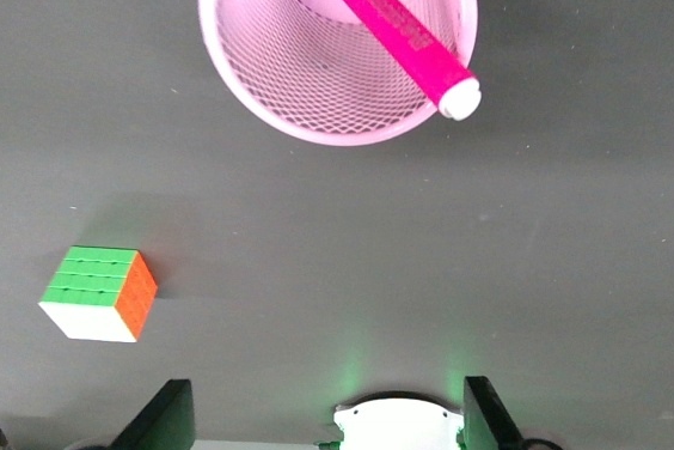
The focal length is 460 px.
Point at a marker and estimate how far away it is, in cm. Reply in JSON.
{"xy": [387, 26], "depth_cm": 15.7}
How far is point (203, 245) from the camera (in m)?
0.40
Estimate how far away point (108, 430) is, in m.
0.81
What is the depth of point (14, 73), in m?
0.28
